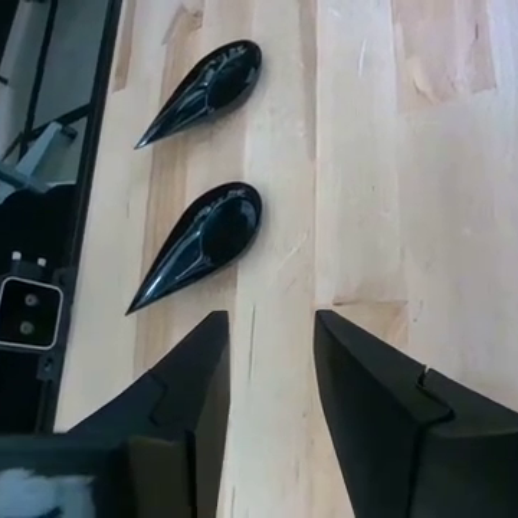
A ruler laid along the glossy black teardrop dish at [213, 235] would read about 0.093 m.
The glossy black teardrop dish at [213, 235] lies at roughly 0.258 m from the camera.
